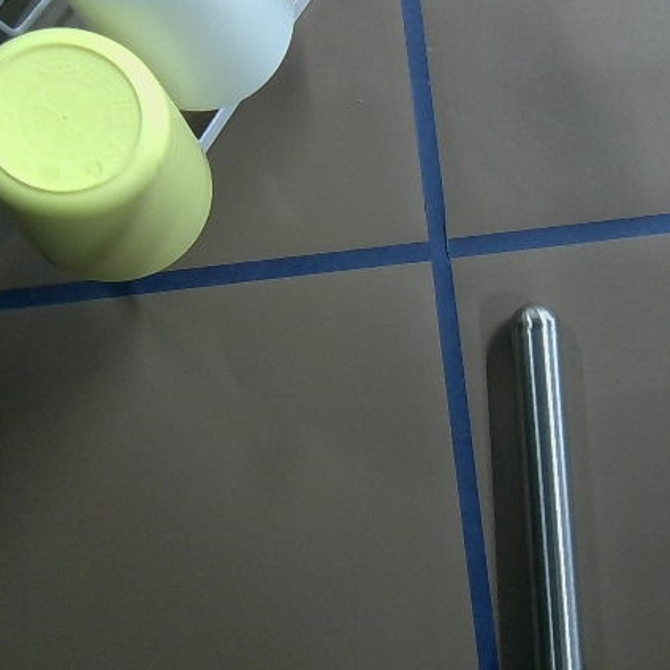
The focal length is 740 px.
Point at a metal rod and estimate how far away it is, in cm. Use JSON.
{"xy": [534, 330], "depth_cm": 35.2}
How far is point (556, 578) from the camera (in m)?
0.350
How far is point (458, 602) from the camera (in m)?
0.365
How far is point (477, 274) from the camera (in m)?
0.369
